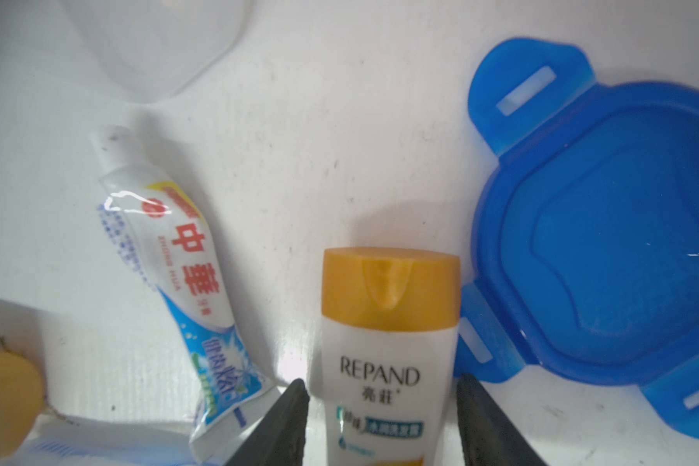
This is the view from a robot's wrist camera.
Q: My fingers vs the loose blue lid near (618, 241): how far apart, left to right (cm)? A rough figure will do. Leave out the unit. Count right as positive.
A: +7
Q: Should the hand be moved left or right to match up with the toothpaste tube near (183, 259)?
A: left
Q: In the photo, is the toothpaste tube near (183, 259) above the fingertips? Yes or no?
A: Yes.
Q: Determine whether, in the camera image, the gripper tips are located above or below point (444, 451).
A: Above.
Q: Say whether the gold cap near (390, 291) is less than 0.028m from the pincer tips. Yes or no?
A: No.
